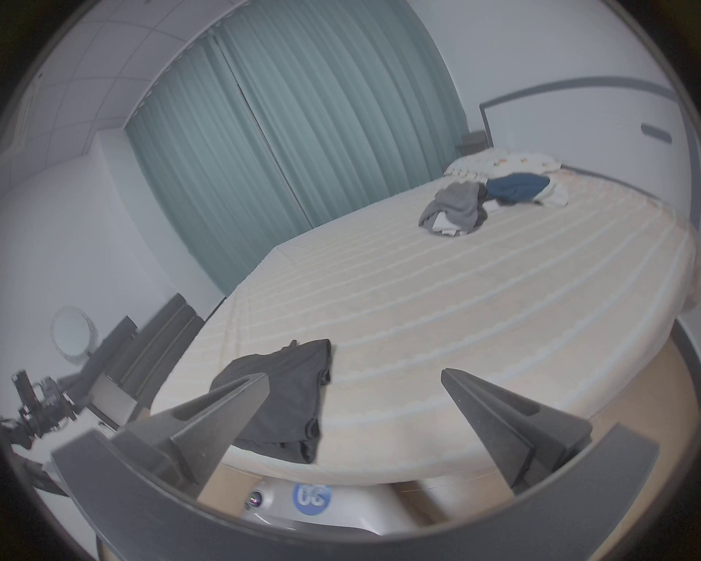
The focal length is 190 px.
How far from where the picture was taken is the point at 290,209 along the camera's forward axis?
5.540 ft

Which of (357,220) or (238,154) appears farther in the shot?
(238,154)

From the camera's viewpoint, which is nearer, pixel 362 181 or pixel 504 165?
pixel 504 165

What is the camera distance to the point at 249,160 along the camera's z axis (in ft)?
4.725

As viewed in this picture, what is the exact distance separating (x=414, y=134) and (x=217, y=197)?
6.520 feet

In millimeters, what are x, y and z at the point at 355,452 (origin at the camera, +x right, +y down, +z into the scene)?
(6, 231, 201)

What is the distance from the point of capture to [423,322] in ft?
1.103

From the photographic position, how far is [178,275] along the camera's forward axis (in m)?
1.748

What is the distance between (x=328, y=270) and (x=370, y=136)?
1356 millimetres

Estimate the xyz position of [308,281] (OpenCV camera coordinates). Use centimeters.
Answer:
(-15.7, 0.1, 69.2)

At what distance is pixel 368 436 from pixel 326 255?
0.724m

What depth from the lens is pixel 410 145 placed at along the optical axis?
4.470 ft

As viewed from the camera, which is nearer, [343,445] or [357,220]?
[343,445]

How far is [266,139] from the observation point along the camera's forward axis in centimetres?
134.3

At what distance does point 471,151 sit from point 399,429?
1.940 metres

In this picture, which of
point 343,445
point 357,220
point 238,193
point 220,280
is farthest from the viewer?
point 220,280

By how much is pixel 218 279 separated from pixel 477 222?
2.733m

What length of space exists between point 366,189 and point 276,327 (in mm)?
1457

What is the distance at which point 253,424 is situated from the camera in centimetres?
27.0

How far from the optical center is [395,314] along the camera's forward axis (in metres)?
0.384

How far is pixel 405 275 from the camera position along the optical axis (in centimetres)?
47.5

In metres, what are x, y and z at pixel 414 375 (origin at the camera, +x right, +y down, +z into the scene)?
(0.098, 0.143, 0.262)

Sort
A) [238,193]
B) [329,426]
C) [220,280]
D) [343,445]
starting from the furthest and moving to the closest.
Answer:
[220,280]
[238,193]
[329,426]
[343,445]
